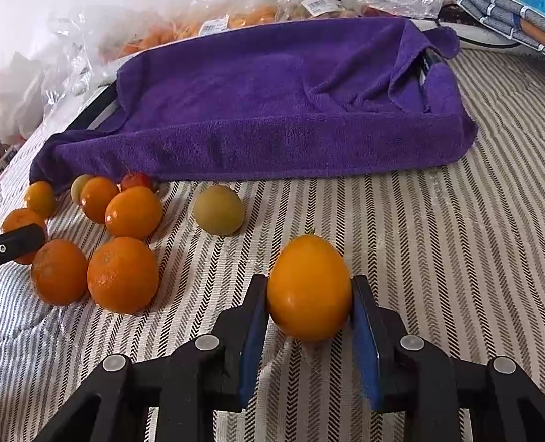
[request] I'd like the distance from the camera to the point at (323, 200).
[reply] ~16.9 centimetres
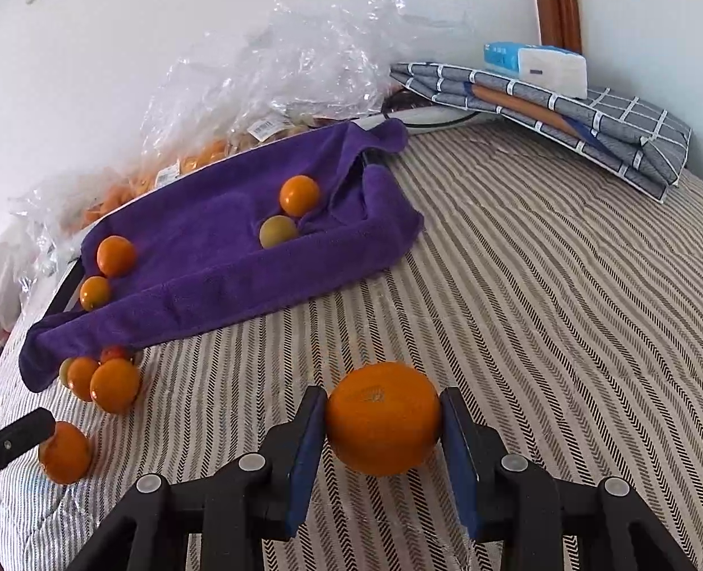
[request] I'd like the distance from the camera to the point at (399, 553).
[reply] ~9.8 centimetres
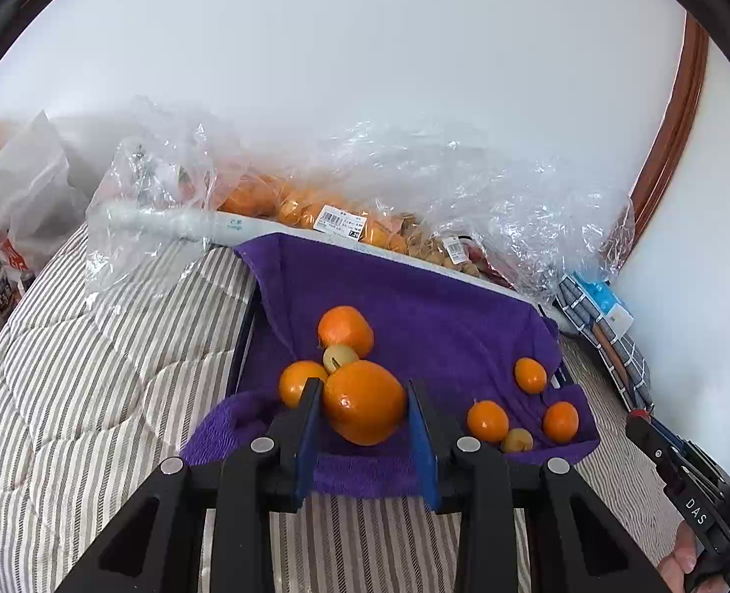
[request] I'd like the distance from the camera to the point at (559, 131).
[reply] ~39.3 centimetres
